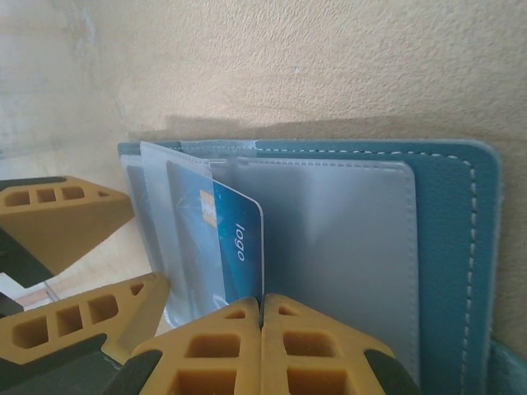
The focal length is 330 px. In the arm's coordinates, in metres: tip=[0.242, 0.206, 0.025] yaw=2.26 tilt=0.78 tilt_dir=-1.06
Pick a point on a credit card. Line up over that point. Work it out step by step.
Credit card: pixel (240, 238)
Going straight down, the gripper lands at: (294, 291)
Error right in the image ~ -0.012 m
Error up in the image ~ 0.019 m
Image right, in the arm's axes = (cos(yaw), sin(yaw)) = (cos(2.26), sin(2.26)) = (-0.636, 0.772)
Image up, in the arm's axes = (-sin(yaw), cos(yaw)) = (-0.772, -0.636)
Move = error right * image right + error up * image up = -0.012 * (-0.636, 0.772) + 0.019 * (-0.772, -0.636) = (-0.007, -0.021) m
Goal = tip + move = (0.242, 0.206) + (-0.007, -0.021) = (0.235, 0.185) m
Distance to move = sqrt((-0.007)**2 + (-0.021)**2) = 0.022 m
Already lined up (within 0.02 m)? 0.022 >= 0.02, so no
